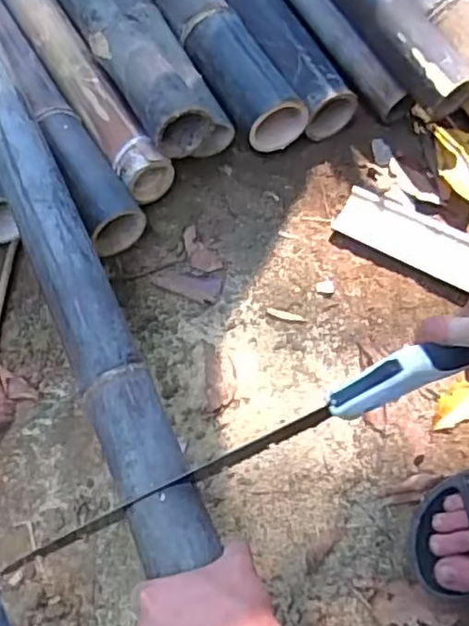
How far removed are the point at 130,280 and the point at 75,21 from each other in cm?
33.6

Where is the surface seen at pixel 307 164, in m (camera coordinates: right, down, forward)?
(0.093, -0.189, 0.821)

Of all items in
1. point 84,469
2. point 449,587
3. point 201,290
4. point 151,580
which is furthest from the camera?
point 201,290

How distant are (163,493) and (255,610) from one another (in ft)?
0.36

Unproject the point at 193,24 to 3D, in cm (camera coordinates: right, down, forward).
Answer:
(-5.1, -36.0, 80.4)

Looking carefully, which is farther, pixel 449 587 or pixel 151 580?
pixel 449 587

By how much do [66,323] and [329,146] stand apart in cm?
44.3

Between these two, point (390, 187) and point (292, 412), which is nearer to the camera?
point (292, 412)

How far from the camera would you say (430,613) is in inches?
22.78

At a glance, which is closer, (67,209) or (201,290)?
(67,209)

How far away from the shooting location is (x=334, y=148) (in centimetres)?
82.5

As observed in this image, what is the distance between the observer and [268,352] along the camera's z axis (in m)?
0.69

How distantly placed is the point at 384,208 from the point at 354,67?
194 mm

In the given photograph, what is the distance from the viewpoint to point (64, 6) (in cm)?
80.3

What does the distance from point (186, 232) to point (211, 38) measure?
0.25 meters

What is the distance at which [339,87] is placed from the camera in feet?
2.56

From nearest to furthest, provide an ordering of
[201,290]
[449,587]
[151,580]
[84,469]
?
[151,580] < [449,587] < [84,469] < [201,290]

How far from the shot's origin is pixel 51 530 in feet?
2.03

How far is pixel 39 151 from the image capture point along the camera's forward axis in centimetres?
64.0

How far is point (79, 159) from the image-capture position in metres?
0.69

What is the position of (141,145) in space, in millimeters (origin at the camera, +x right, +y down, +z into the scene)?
(-101, -183, 706)

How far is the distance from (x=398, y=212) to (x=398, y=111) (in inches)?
5.92

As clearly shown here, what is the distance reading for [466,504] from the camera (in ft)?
1.92
